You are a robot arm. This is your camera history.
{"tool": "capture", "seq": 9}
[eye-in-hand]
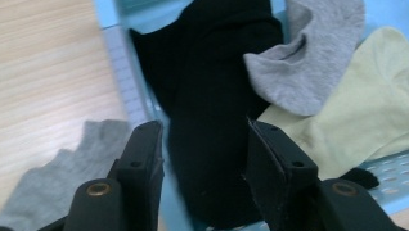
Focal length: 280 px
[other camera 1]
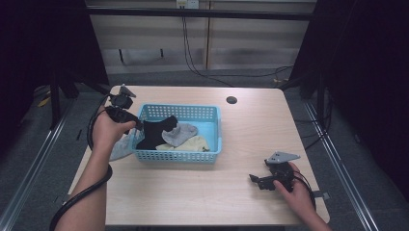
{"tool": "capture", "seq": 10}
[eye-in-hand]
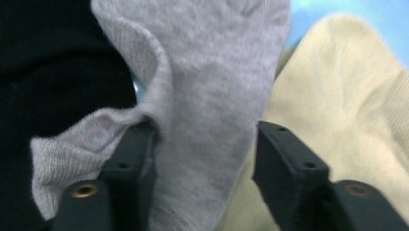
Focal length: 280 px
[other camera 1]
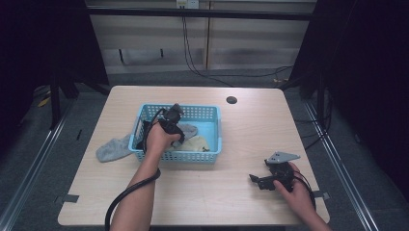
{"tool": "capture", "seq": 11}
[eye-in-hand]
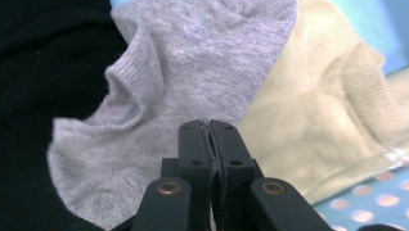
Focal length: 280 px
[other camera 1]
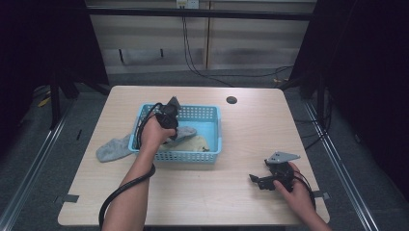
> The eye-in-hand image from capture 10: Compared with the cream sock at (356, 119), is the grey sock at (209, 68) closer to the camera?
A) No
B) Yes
B)
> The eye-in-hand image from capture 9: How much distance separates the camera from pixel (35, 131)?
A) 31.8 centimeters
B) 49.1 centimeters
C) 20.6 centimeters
C)
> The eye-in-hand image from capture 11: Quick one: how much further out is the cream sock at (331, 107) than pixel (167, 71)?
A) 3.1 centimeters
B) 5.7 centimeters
A)
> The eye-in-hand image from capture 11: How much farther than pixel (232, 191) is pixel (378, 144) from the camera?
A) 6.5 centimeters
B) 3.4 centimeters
A)
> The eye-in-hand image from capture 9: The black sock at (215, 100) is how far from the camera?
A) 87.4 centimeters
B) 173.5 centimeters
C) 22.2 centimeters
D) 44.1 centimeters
C)
